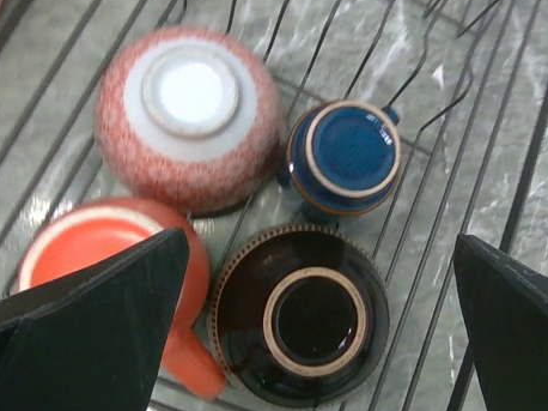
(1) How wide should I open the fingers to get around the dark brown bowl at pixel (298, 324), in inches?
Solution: 3.9 in
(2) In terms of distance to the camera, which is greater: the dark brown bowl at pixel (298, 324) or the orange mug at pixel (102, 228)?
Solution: the dark brown bowl
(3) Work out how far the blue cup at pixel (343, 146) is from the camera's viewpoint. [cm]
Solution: 23.8 cm
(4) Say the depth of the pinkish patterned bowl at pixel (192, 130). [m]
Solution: 0.240 m
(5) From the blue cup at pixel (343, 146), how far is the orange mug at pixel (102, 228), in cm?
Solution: 11.6 cm
